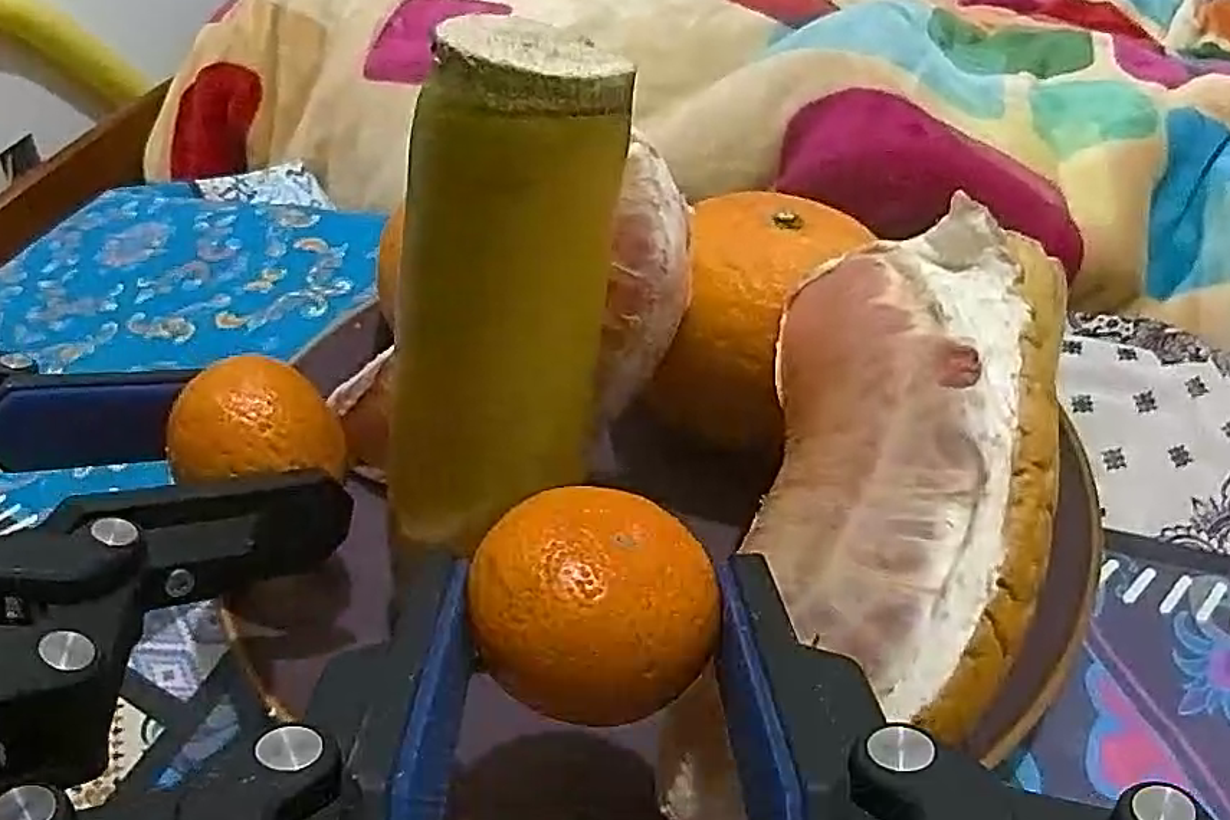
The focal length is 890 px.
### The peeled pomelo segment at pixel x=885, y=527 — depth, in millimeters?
Approximately 119 mm

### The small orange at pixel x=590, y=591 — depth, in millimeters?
Approximately 100 mm

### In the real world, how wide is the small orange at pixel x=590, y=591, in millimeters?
Approximately 31 mm

